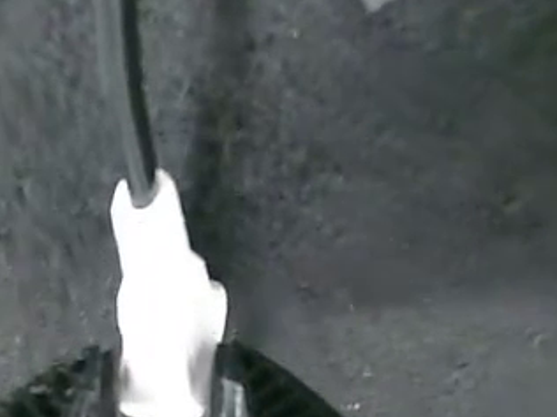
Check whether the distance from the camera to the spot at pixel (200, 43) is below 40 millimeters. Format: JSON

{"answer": false}

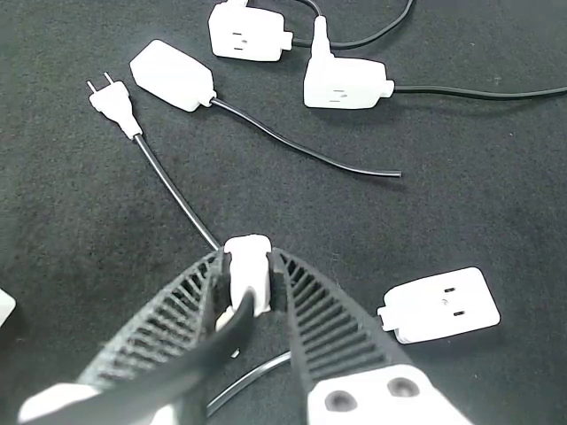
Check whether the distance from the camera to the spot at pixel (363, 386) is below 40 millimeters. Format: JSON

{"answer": false}

